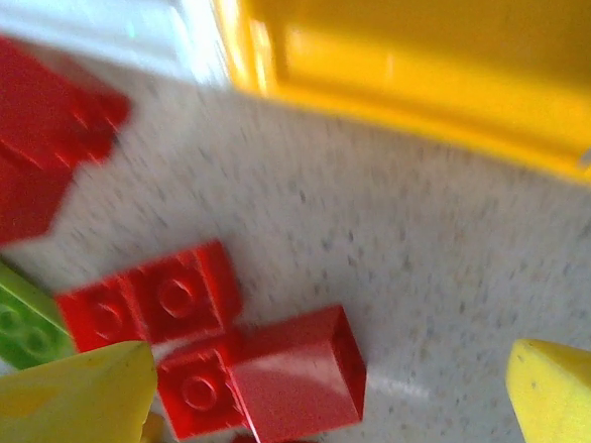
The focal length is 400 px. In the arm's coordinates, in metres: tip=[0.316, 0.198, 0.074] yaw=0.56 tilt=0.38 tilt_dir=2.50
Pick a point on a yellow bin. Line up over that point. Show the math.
Yellow bin: pixel (516, 64)
Spot straight below the gripper: (352, 285)
Gap right in the picture ≈ 0.045 m
Gap up in the picture ≈ 0.071 m
Picture right, in the arm's axes = (cos(yaw), sin(yaw)) = (cos(0.56), sin(0.56)) = (0.847, 0.531)
Picture up, in the arm's axes = (-sin(yaw), cos(yaw)) = (-0.531, 0.847)
Move = gap right · picture right + gap up · picture up = 0.045 · (0.847, 0.531) + 0.071 · (-0.531, 0.847) = (0.000, 0.084) m
Goal = tip + move = (0.316, 0.198) + (0.000, 0.084) = (0.316, 0.282) m
Length of the move = √(0.000² + 0.084²) = 0.084 m
Lined up before moving (within 0.02 m)? 0.084 ≥ 0.02, so no
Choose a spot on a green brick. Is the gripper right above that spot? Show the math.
Green brick: pixel (34, 338)
Spot straight below the gripper: (352, 285)
Gap right in the picture ≈ -0.138 m
Gap up in the picture ≈ -0.027 m
Picture right, in the arm's axes = (cos(yaw), sin(yaw)) = (cos(0.56), sin(0.56)) = (0.847, 0.531)
Picture up, in the arm's axes = (-sin(yaw), cos(yaw)) = (-0.531, 0.847)
Move = gap right · picture right + gap up · picture up = -0.138 · (0.847, 0.531) + (-0.027) · (-0.531, 0.847) = (-0.103, -0.096) m
Goal = tip + move = (0.316, 0.198) + (-0.103, -0.096) = (0.213, 0.102) m
Length of the move = √((-0.103)² + (-0.096)²) = 0.141 m
Lined up (within 0.02 m)? 0.141 ≥ 0.02, so no
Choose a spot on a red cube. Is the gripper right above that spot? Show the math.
Red cube: pixel (194, 385)
Spot straight below the gripper: (352, 285)
Gap right in the picture ≈ -0.059 m
Gap up in the picture ≈ -0.036 m
Picture right, in the arm's axes = (cos(yaw), sin(yaw)) = (cos(0.56), sin(0.56)) = (0.847, 0.531)
Picture up, in the arm's axes = (-sin(yaw), cos(yaw)) = (-0.531, 0.847)
Move = gap right · picture right + gap up · picture up = -0.059 · (0.847, 0.531) + (-0.036) · (-0.531, 0.847) = (-0.031, -0.062) m
Goal = tip + move = (0.316, 0.198) + (-0.031, -0.062) = (0.285, 0.136) m
Length of the move = √((-0.031)² + (-0.062)²) = 0.069 m
Lined up (within 0.02 m)? 0.069 ≥ 0.02, so no
